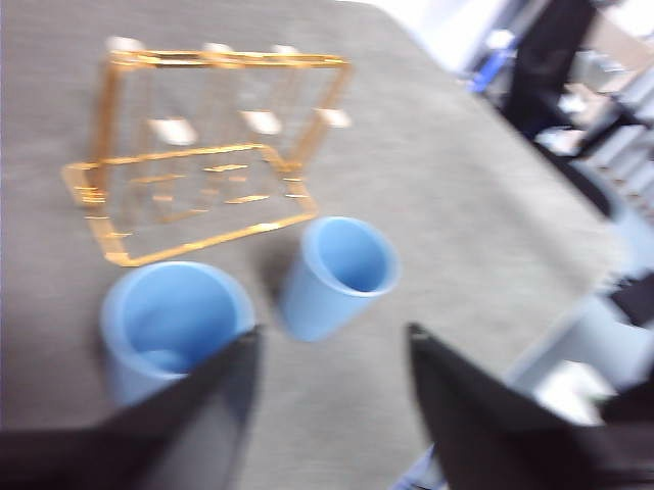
Question: Give me the range from the camera to the surface at <526, 456>. (Unit: inches) Reply in plain English.
Answer: The surface at <526, 456> lies at roughly 2.7 in from the camera.

Question: The surface at <526, 456> from the surface at <227, 118>, distance, in inches? Reply in plain English.
Answer: The Euclidean distance from the surface at <526, 456> to the surface at <227, 118> measures 23.6 in.

Question: Could you tell me how far apart the surface at <93, 85> and the surface at <221, 432> really are, in inches? Reply in plain English.
Answer: The estimated distance from the surface at <221, 432> to the surface at <93, 85> is 22.2 in.

Question: Give the range difference of the surface at <93, 85> relative to the surface at <172, 135>. (Unit: inches) Reply in plain English.
Answer: The surface at <93, 85> is farther from the camera than the surface at <172, 135> by 8.4 in.

